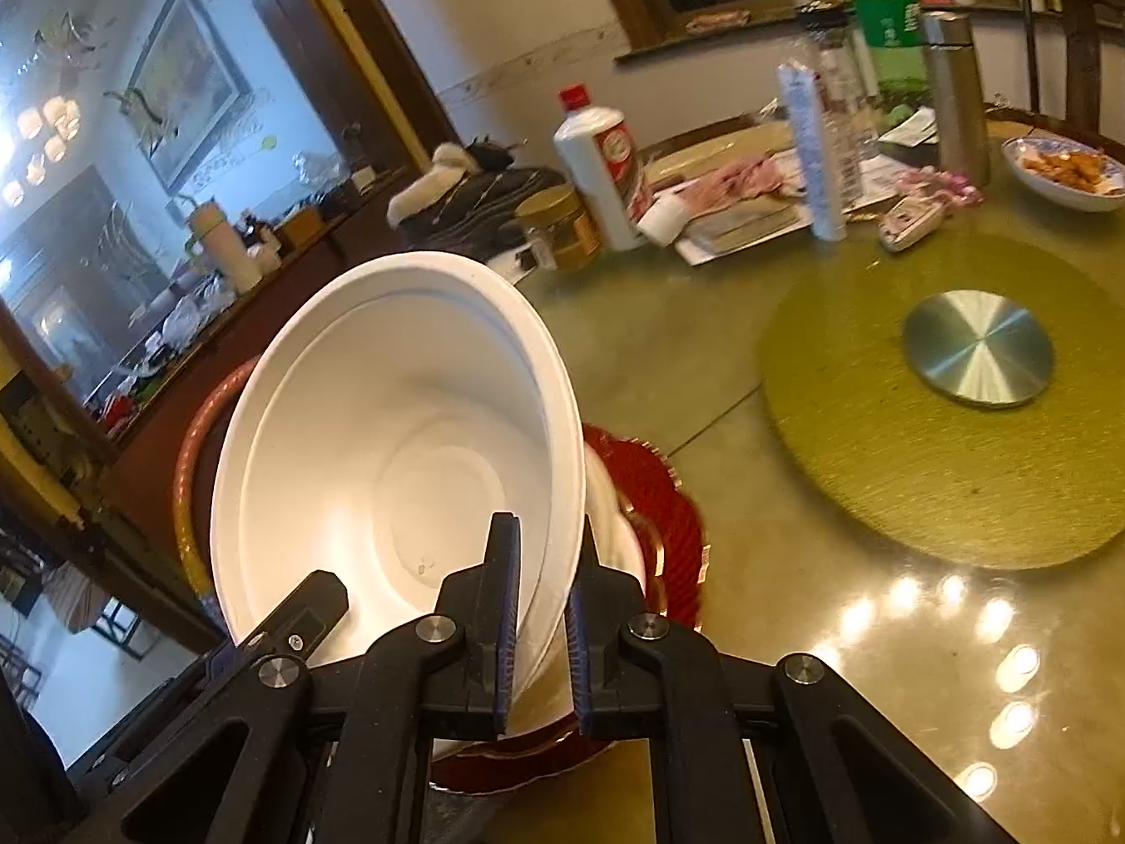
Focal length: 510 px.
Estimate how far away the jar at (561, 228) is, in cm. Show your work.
Actual span ≈ 7.0 cm
Edges: (530, 244), (588, 215)
Span in the image = √((588 − 530)² + (244 − 215)²) = 65 px
Depth = focal length × actual span ÷ span in the image = 510 × 7.0 ÷ 65 = 54.9 cm
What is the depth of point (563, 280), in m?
0.582
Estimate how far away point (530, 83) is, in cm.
162.1
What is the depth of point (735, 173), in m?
0.505
